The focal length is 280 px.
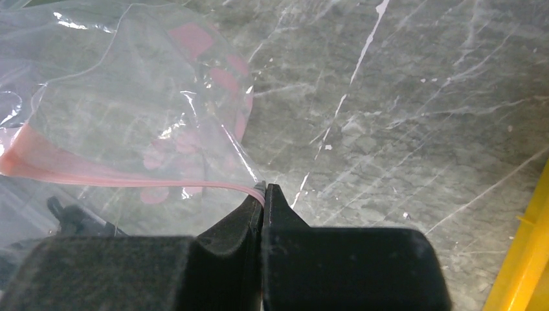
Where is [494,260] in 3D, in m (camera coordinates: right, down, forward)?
(0.218, 0.108, 0.281)

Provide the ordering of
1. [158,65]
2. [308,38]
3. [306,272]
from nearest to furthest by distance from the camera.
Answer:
[306,272] → [308,38] → [158,65]

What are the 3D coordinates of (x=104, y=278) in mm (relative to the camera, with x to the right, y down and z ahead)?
(-19, 14, 31)

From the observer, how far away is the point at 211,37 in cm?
37.1

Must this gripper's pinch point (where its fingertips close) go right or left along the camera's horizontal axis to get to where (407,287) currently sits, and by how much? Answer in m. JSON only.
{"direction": "right", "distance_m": 0.020}

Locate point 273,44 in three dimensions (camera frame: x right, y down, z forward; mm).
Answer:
(-7, -135, 345)

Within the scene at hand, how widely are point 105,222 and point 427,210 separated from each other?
46.1 cm

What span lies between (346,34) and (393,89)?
0.08m

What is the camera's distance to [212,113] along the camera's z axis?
394 mm

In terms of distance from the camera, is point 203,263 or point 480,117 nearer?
point 203,263

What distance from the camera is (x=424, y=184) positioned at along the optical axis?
29.9 centimetres

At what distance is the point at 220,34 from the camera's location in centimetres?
36.7

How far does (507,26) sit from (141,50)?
1.439 feet

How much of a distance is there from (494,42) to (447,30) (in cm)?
4.4

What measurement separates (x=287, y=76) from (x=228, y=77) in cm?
8.3

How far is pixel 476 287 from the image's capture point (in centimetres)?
28.7

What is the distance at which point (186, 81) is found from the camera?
15.65 inches

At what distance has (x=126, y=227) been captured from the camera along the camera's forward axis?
0.43 m

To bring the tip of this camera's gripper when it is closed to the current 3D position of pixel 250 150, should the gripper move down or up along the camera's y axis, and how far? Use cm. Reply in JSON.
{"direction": "up", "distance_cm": 2.3}

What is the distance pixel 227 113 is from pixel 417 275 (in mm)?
369

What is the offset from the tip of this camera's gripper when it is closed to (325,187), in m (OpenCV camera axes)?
(0.061, 0.021, 0.183)

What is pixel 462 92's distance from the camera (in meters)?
0.28

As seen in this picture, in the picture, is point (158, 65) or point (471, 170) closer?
point (471, 170)

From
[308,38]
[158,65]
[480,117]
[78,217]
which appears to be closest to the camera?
[480,117]

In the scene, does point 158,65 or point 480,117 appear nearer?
point 480,117

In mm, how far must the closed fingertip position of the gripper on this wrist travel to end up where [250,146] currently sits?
215

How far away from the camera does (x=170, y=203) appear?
0.40m
